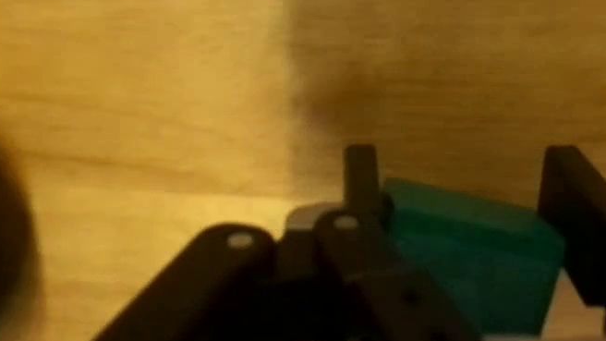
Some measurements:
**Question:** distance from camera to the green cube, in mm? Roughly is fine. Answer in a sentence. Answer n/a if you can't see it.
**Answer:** The depth at the green cube is 145 millimetres.

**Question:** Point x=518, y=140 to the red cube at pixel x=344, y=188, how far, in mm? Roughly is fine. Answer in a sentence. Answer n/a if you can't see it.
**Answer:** n/a

